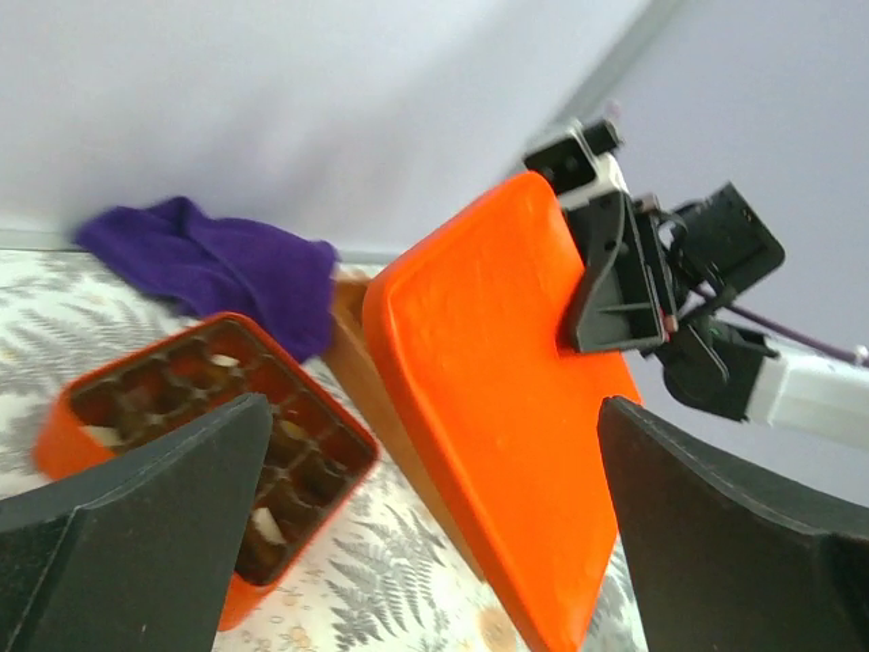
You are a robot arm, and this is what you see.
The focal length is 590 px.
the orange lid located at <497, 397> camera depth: 250 millimeters
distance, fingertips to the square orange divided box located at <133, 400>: 339 millimeters
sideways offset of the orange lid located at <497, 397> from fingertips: right 25 millimeters
